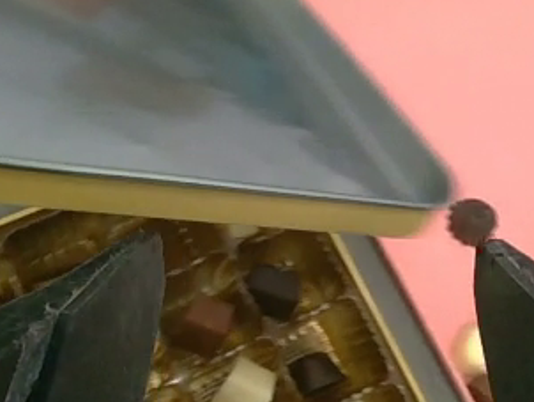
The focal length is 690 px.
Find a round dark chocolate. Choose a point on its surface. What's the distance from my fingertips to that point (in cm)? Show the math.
Where the fingertips would meet: pixel (316, 251), depth ≈ 14.9 cm
Round dark chocolate: pixel (471, 216), depth ≈ 39.7 cm
Ahead = object depth - fingertip depth = 39.7 - 14.9 = 24.8 cm
Right of the fingertips ≈ 8.4 cm
Down from the fingertips ≈ 1.0 cm
Straight-line distance = sqrt(ahead^2 + right^2 + down^2) = sqrt(24.8^2 + 8.4^2 + 1.0^2) = 26.2 cm
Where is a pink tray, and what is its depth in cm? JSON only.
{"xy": [455, 18], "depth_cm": 46.4}
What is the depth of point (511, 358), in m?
0.118
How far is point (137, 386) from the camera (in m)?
0.128
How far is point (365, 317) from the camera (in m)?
0.319
